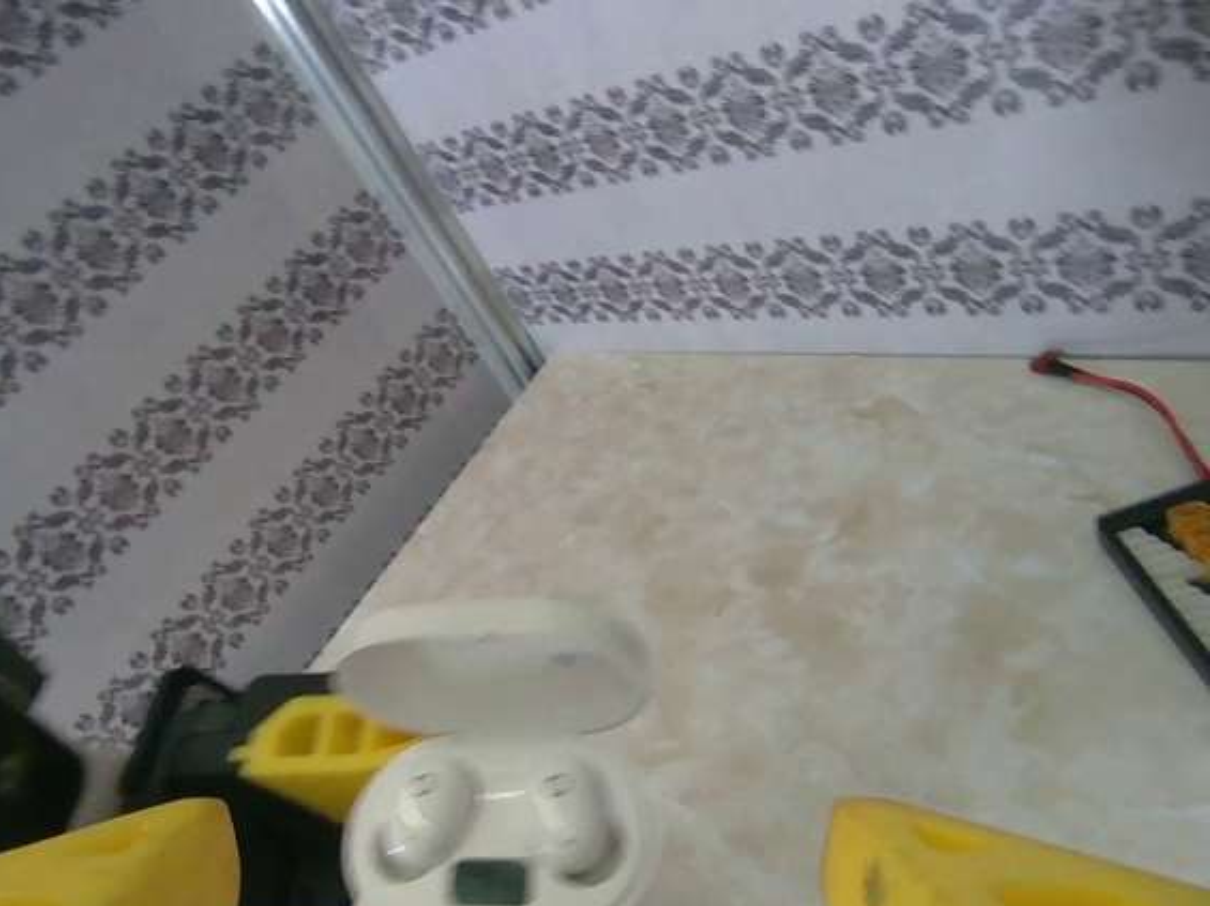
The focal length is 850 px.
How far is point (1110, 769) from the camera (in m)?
0.375
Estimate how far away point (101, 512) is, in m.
0.639
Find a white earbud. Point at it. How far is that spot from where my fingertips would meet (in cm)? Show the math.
Where the fingertips would meet: at (530, 841), depth ≈ 9.3 cm
White earbud: at (427, 825), depth ≈ 15.3 cm
Forward = object depth - fingertip depth = 15.3 - 9.3 = 6.0 cm
Right of the fingertips ≈ -1.8 cm
Down from the fingertips ≈ 2.0 cm
Total distance = √(forward² + right² + down²) = √(6.0² + (-1.8)² + 2.0²) = 6.6 cm
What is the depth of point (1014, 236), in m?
0.499
